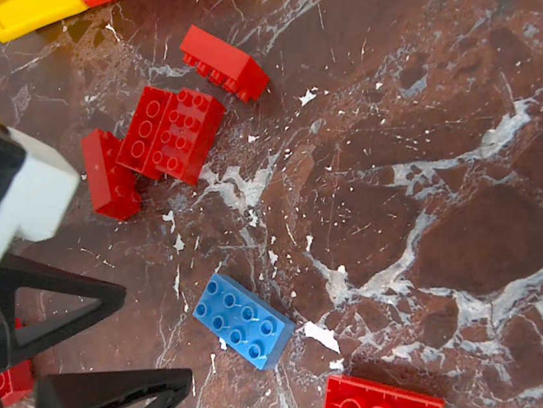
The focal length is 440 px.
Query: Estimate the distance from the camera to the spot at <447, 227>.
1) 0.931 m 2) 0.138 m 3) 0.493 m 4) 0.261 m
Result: 4
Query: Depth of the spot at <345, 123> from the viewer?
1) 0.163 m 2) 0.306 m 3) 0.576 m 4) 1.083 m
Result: 2
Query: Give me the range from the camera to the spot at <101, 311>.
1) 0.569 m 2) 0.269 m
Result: 2
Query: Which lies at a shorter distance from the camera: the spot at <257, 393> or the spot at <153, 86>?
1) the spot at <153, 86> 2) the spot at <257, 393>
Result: 2
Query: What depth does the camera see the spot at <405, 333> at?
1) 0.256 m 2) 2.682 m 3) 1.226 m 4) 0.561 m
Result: 1
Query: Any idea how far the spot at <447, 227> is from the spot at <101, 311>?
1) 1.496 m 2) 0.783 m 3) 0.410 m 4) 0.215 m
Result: 4
